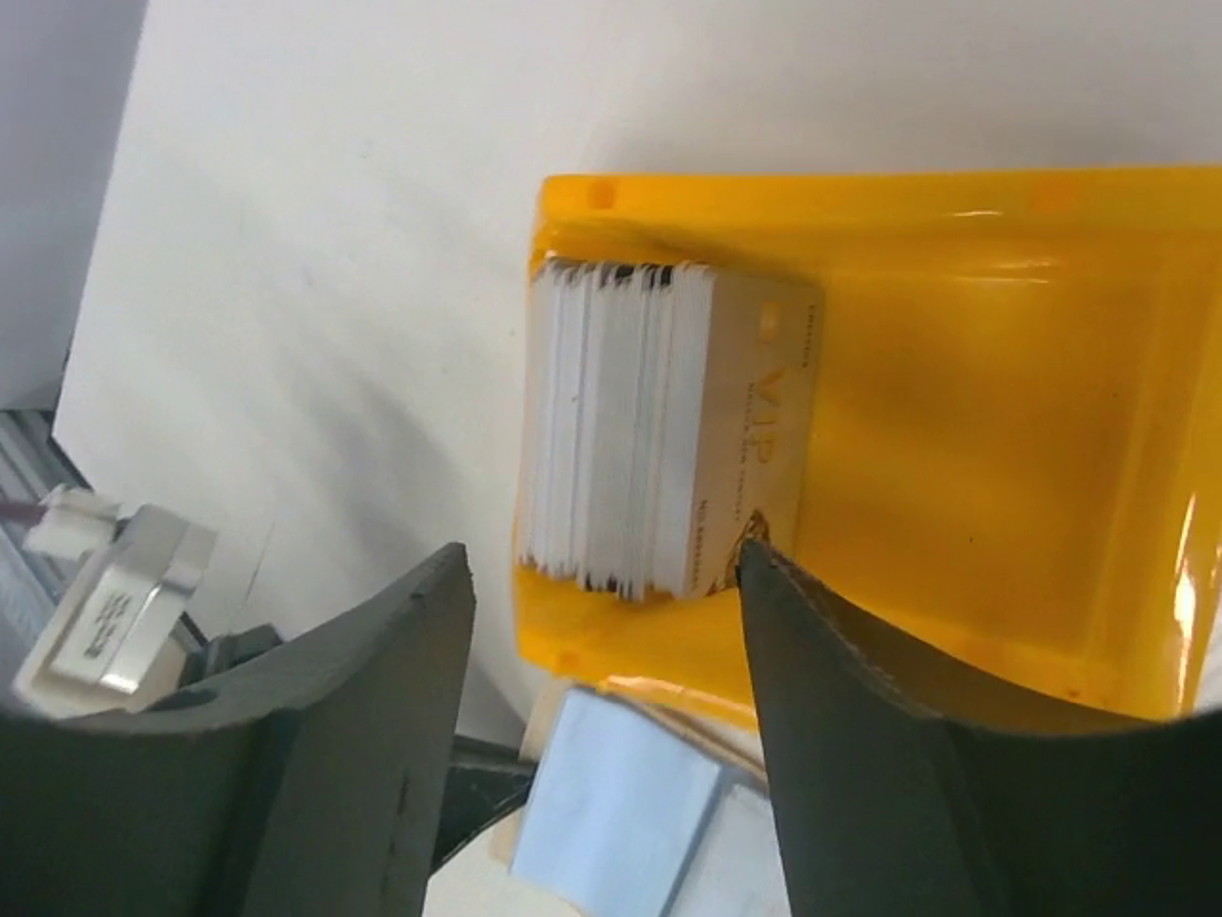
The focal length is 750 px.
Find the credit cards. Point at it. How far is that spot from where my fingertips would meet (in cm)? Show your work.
Where the fingertips would meet: pixel (606, 556), depth ~ 14.9 cm
Credit cards: pixel (621, 421), depth ~ 19.7 cm
Ahead = object depth - fingertip depth = 19.7 - 14.9 = 4.8 cm
Right of the fingertips ~ 0.4 cm
Down from the fingertips ~ -3.0 cm
Distance = sqrt(ahead**2 + right**2 + down**2) = sqrt(4.8**2 + 0.4**2 + (-3.0)**2) = 5.7 cm
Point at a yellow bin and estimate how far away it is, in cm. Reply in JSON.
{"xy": [993, 440], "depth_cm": 19.9}
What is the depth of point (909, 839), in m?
0.07
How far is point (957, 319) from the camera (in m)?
0.20
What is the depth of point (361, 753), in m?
0.08
